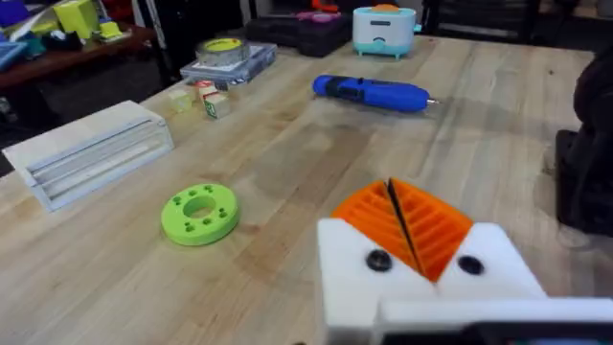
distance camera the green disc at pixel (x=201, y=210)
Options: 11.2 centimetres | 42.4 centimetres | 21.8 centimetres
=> 42.4 centimetres
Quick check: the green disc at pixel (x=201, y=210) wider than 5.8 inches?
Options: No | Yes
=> No
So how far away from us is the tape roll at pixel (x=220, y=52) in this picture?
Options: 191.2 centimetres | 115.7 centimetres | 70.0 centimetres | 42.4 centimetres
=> 70.0 centimetres
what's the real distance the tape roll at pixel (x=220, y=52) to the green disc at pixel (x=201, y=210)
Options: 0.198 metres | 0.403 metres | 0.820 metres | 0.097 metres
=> 0.403 metres
